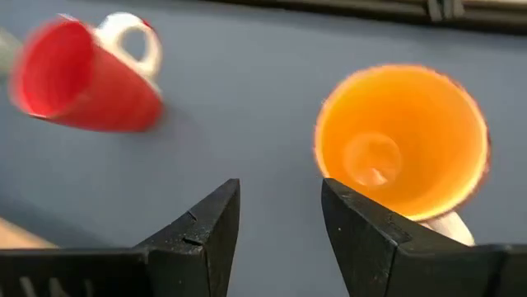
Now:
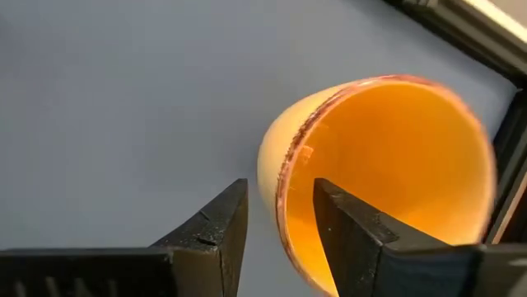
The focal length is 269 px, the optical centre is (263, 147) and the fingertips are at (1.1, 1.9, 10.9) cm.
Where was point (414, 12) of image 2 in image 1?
[449, 24]
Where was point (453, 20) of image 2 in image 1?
[496, 17]
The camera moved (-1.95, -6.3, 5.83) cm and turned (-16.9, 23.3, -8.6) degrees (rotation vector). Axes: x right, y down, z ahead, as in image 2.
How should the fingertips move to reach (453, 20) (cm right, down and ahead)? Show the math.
Match in image 1: (496, 17)
Lens distortion: small
With the camera's turn undone = (496, 17) rotated by (16.9, -23.3, 8.6) degrees = (388, -22)
Shift in x = 388 − 453 = -65 px
Pixels from centre = 388 − 263 = 125 px
Depth = (focal length × move right − pixels from centre × move ahead) / shift = (269 × (-1.95) − 125 × 5.83) / (-65) = (-524.55 − 728.75) / (-65) = -1253.3 / (-65) = 19.3 cm
Right of the camera ≈ 13.9 cm
Down from the camera ≈ -9.2 cm
Offset = (right, down, depth) − fingertips = (13.9, -9.2, 19.3) − (1.1, 1.9, 10.9) = (12.8, -11.1, 8.4) cm
Between the fingers? no
